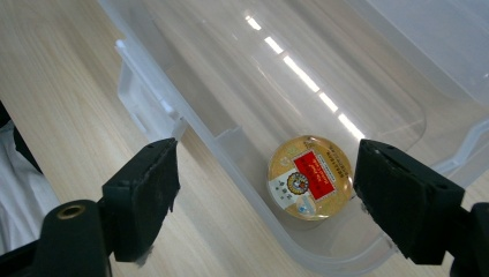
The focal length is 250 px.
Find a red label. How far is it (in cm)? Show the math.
Location: (310, 176)
Edges: (302, 154), (325, 194)
Apparent size = sqrt((325 - 302)^2 + (194 - 154)^2) = 46 px
Actual size: about 3.7 cm
Depth = focal length * actual size / apparent size = 250 * 3.7 / 46 = 20.1 cm
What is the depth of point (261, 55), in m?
0.261
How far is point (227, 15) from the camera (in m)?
0.273
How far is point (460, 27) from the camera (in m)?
0.257
